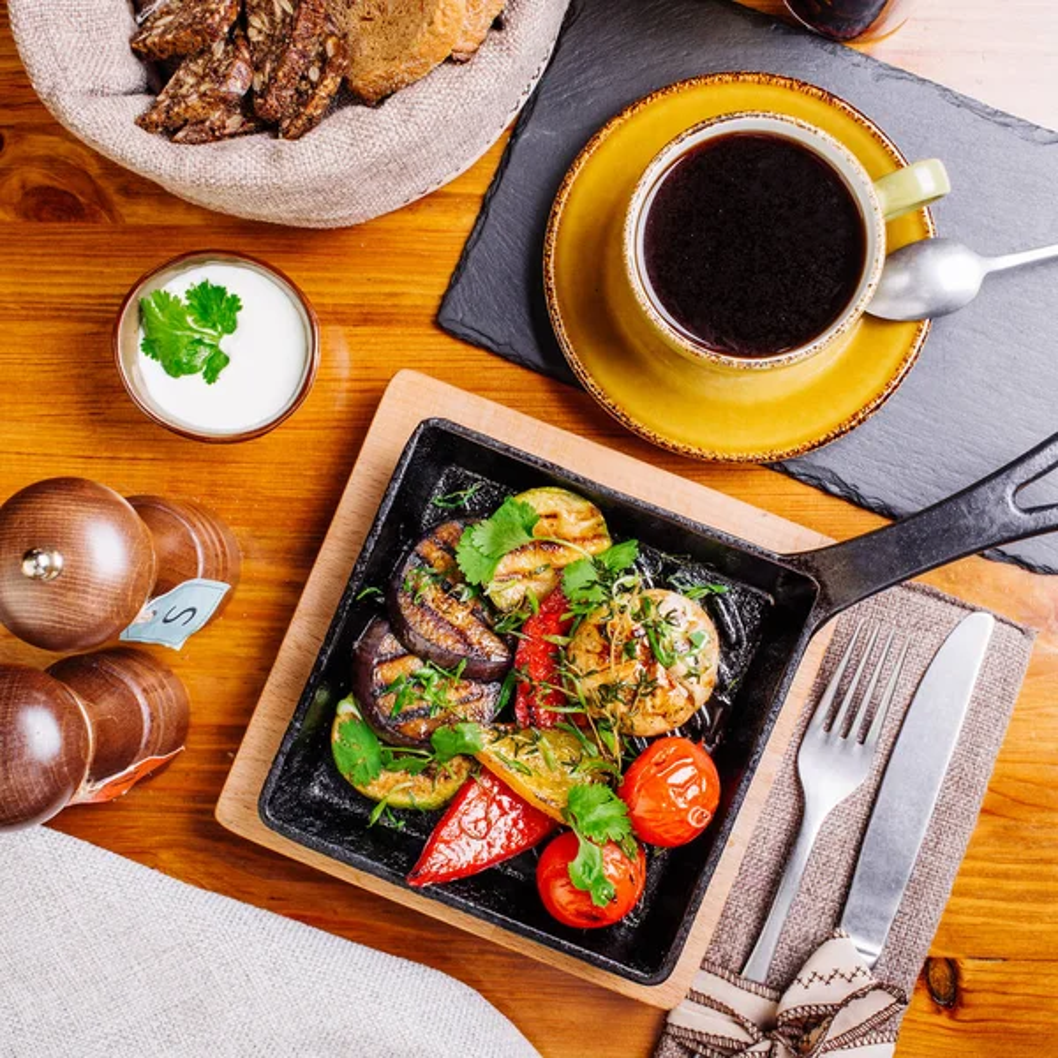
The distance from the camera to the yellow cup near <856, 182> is 64.8 centimeters.
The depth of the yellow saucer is 68.6 centimeters.
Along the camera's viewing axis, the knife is 71.2 centimeters out.
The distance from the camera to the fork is 71.1 centimeters.
